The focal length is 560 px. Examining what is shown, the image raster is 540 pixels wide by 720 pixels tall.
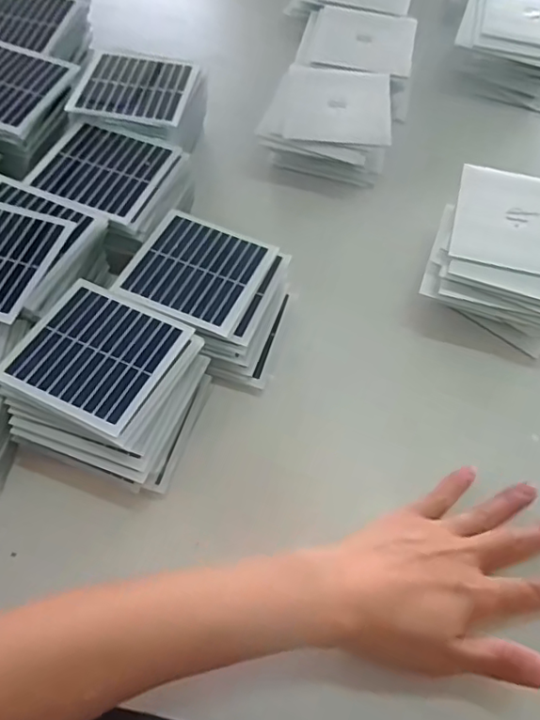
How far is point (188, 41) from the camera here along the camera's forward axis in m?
0.652

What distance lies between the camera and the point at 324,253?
1.525 feet

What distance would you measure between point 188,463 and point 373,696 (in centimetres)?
17.6

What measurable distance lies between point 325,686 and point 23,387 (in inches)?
9.85

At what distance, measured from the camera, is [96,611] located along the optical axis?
0.246m

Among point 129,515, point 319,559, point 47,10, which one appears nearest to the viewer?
point 319,559

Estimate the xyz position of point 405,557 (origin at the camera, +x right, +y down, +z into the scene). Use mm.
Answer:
(72, 105, 288)

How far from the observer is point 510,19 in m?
0.557

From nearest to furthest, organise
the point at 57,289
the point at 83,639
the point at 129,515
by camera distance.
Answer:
1. the point at 83,639
2. the point at 129,515
3. the point at 57,289

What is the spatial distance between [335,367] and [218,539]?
0.489 feet

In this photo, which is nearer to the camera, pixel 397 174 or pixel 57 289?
pixel 57 289

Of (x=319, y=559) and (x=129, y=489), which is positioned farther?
(x=129, y=489)

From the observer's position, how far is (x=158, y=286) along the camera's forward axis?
40.1cm

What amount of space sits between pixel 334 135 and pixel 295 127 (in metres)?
0.033

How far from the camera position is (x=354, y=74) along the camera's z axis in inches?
20.15

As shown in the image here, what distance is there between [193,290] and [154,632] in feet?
0.759

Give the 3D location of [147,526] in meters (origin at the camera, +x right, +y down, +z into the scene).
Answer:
(-0.075, 0.102, 0.337)

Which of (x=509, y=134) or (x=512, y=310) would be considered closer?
(x=512, y=310)

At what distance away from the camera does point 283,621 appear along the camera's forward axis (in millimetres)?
258

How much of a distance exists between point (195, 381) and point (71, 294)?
0.104 metres

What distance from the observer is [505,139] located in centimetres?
54.5

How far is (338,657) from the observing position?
31.3 centimetres

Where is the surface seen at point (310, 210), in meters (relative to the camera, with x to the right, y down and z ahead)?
(0.036, -0.128, 0.496)
